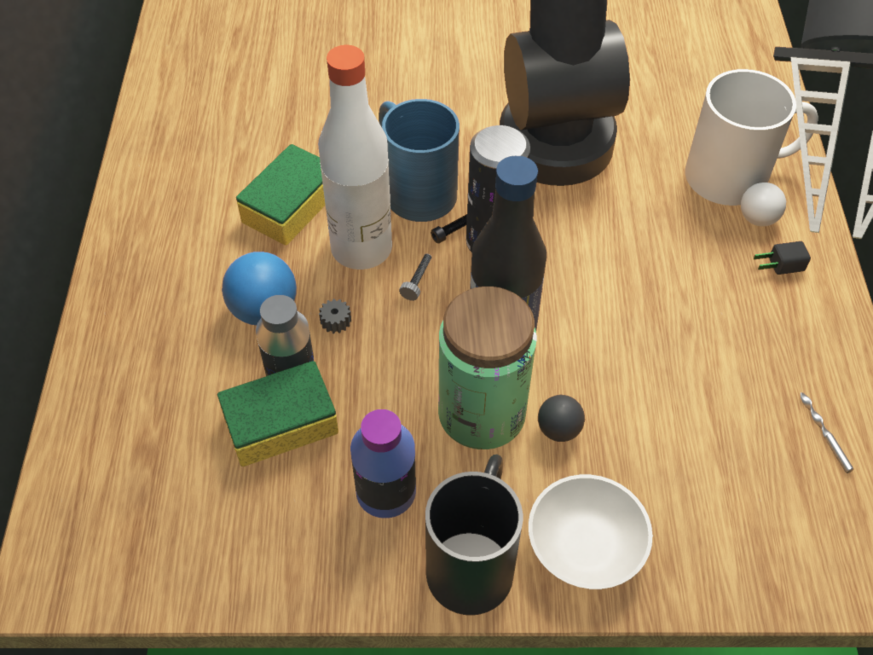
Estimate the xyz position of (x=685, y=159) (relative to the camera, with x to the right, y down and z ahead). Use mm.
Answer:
(260, -176, 1083)

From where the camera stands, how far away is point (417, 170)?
97.1 centimetres

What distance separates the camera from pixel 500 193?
0.759 metres

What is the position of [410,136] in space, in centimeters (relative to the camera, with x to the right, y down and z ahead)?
(-2.6, -19.0, 102.8)

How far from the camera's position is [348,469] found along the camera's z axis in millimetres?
868

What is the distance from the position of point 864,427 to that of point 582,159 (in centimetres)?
36.6

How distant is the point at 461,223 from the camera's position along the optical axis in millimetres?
1016

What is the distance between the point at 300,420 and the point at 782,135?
0.527 metres

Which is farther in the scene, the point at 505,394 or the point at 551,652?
the point at 551,652

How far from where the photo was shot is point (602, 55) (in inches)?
38.32

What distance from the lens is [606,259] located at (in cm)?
100.3

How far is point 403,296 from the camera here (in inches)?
38.23

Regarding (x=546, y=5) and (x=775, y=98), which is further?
(x=775, y=98)

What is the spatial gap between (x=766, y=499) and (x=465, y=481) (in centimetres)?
27.0

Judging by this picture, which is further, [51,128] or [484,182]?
[51,128]

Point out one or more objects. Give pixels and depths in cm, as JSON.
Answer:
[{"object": "bolt", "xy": [412, 286], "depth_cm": 95.9}, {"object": "charger", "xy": [786, 257], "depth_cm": 97.6}]

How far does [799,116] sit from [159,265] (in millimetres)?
635

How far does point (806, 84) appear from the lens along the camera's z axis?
169.5 cm
